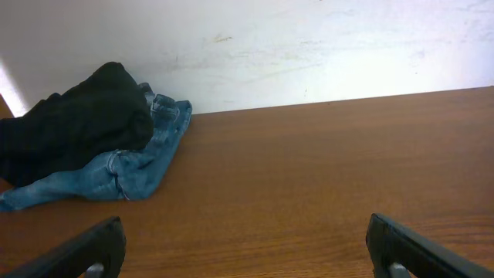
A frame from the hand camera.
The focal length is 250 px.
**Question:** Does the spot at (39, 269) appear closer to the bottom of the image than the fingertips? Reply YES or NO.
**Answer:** YES

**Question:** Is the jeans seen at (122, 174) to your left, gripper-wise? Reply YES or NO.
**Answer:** YES

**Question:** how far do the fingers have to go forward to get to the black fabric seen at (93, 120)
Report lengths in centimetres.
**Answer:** 26.2

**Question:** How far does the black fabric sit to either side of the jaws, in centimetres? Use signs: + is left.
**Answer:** +22.2

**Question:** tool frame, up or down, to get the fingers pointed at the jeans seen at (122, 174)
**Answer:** down

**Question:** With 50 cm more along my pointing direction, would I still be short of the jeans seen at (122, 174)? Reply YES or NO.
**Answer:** NO

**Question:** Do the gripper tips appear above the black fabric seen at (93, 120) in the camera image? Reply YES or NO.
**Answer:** NO

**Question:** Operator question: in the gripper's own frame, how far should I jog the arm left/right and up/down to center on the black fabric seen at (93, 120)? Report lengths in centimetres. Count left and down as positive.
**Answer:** [+22.2, +6.1]

